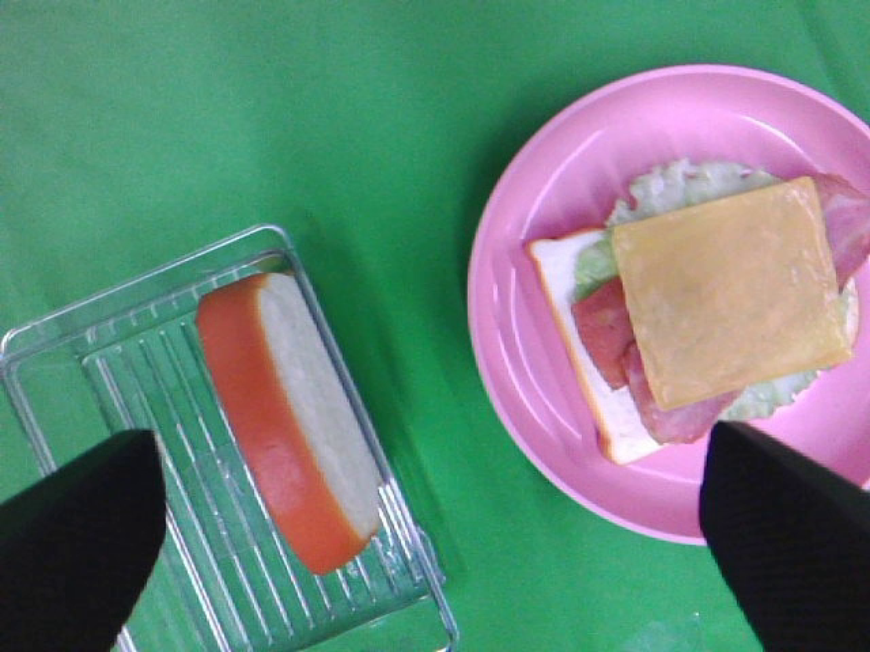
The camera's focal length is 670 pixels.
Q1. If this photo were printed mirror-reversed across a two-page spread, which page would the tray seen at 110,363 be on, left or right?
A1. right

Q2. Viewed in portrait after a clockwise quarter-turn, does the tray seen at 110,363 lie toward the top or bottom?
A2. top

